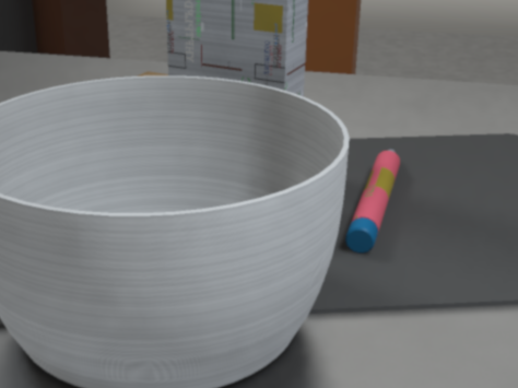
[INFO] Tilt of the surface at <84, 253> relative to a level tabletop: 88 deg
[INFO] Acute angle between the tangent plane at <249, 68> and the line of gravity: 0 deg
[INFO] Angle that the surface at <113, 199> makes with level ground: 73 deg
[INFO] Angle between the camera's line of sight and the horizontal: 24 deg
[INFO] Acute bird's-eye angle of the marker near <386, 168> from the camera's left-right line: 75 deg
